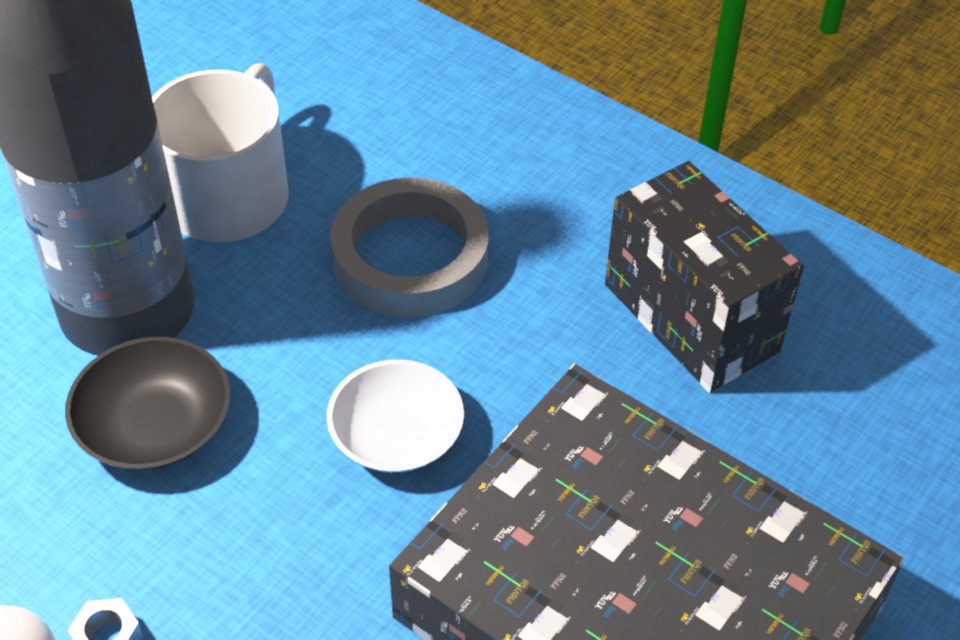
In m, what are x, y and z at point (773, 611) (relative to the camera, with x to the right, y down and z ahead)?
(0.150, 0.149, 0.742)

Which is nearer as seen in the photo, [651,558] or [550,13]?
[651,558]

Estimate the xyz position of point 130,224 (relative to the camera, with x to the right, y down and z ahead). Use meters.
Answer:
(-0.201, -0.055, 0.835)

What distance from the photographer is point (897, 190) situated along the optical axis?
6.292 ft

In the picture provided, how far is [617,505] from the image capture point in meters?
0.781

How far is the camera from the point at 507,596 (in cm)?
74.6

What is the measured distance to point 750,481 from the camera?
0.792 meters

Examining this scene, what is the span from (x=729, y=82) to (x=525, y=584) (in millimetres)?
1156

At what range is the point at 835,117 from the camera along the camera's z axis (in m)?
2.007

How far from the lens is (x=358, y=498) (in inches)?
33.50

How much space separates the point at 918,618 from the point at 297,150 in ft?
1.721

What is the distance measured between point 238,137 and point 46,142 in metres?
0.256

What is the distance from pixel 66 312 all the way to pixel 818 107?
53.96 inches

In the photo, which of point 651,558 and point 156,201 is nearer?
point 651,558

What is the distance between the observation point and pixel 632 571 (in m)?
0.756

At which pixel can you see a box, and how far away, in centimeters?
(701,275), 85.3 centimeters

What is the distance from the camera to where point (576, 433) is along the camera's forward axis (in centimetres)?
81.1

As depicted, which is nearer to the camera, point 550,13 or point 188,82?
point 188,82
